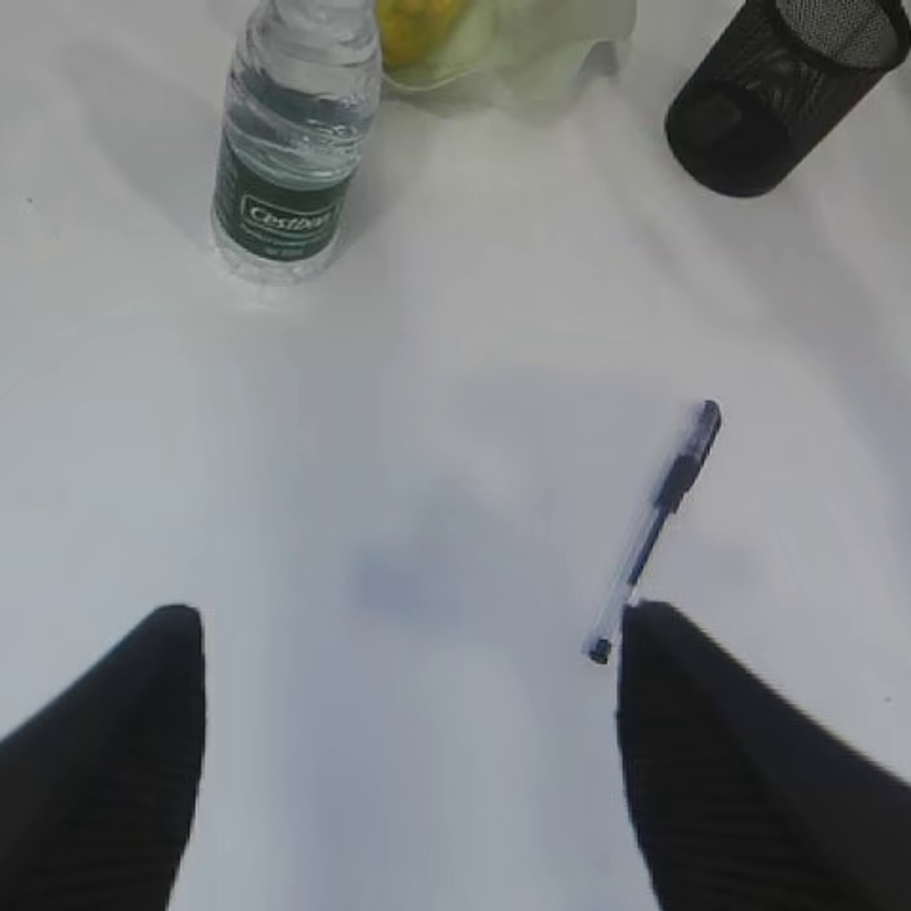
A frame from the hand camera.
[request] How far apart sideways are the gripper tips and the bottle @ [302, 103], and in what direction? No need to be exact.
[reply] left by 38 mm
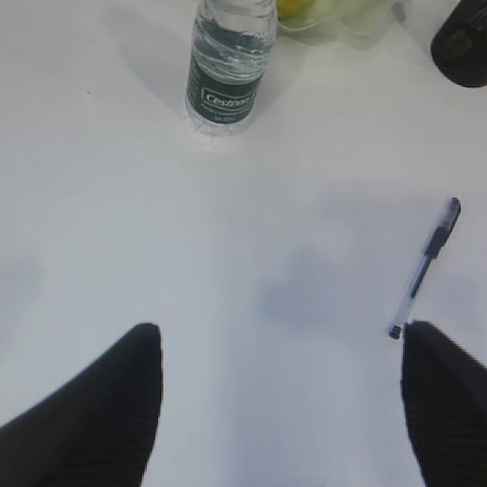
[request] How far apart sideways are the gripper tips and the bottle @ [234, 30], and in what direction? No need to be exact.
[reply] left by 30 mm
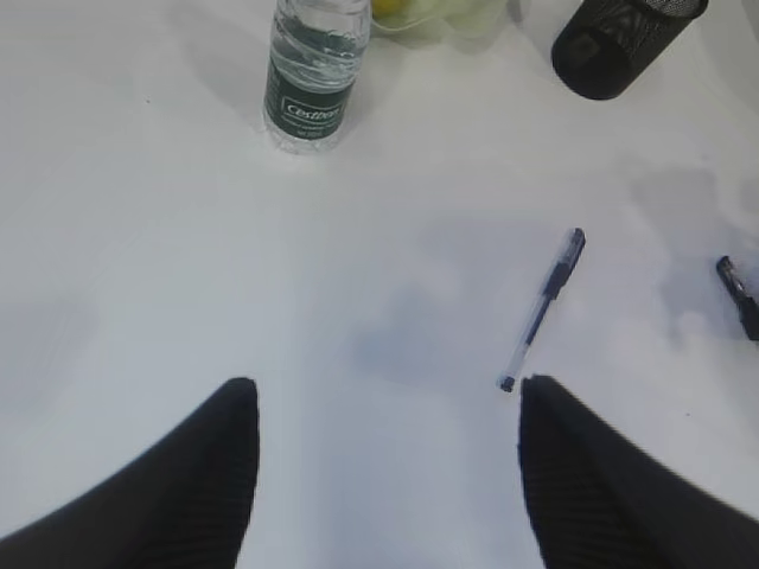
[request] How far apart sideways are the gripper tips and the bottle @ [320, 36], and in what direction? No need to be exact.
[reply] left by 38 mm
